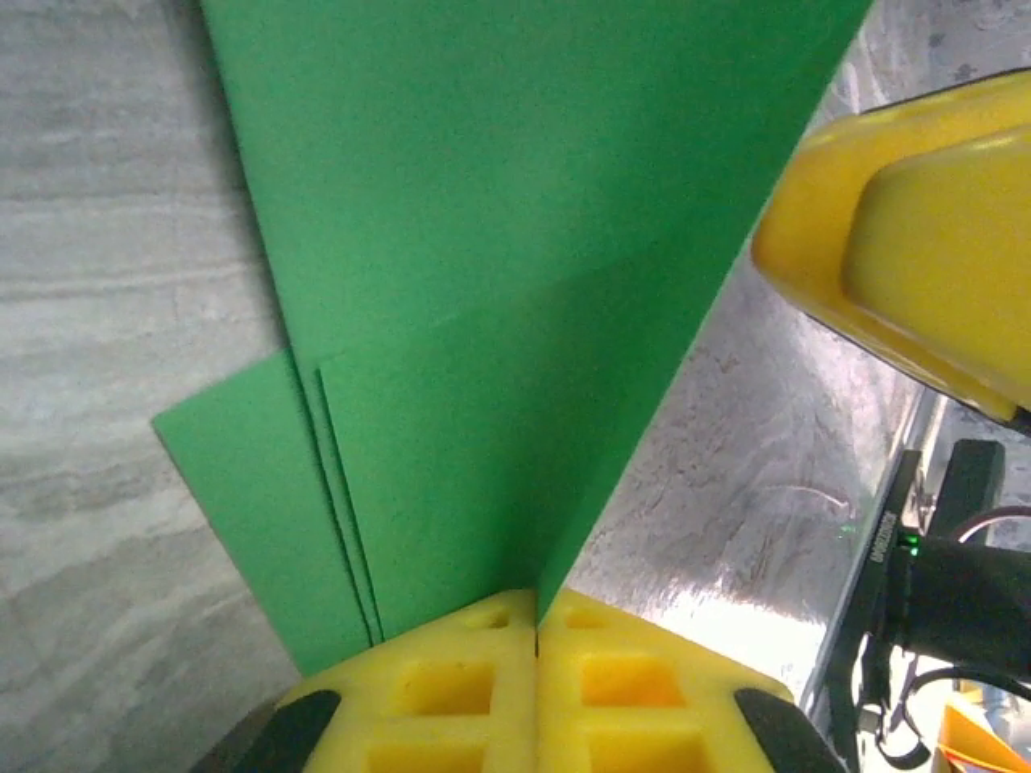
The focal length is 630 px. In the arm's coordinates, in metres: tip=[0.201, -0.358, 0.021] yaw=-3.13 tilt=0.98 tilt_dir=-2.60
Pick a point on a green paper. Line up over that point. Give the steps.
Green paper: pixel (237, 438)
Spot straight below the gripper: (492, 613)
Offset right in the picture ≈ -0.041 m
Offset up in the picture ≈ 0.030 m
Picture right, in the arm's axes = (cos(yaw), sin(yaw)) = (cos(-3.13), sin(-3.13)) = (-1.000, -0.012)
Picture up, in the arm's axes = (-sin(yaw), cos(yaw)) = (0.012, -1.000)
Move = offset right * picture right + offset up * picture up = -0.041 * (-1.000, -0.012) + 0.030 * (0.012, -1.000) = (0.041, -0.030) m
New position = tip + move = (0.201, -0.358) + (0.041, -0.030) = (0.242, -0.388) m
Distance to move = sqrt(0.041^2 + (-0.030)^2) = 0.051 m
Lined up already (within 0.02 m)? 0.051 >= 0.02, so no
